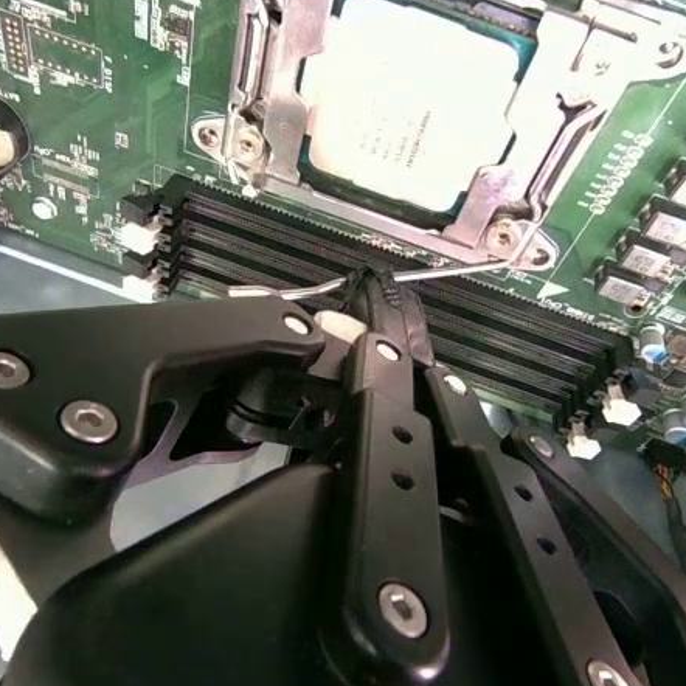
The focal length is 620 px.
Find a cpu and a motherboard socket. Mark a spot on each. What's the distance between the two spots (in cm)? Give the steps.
Cpu: pixel (408, 104), depth ≈ 13.8 cm
Motherboard socket: pixel (548, 98), depth ≈ 13.2 cm
Gap across the image ≈ 3.0 cm
Depth gap = 13.8 − 13.2 = 0.6 cm
Total distance = √(gap across the image² + depth gap²) = √(3.0² + 0.6²) = 3.1 cm
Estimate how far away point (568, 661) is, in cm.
6.8
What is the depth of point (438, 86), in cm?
13.4
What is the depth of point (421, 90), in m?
0.136
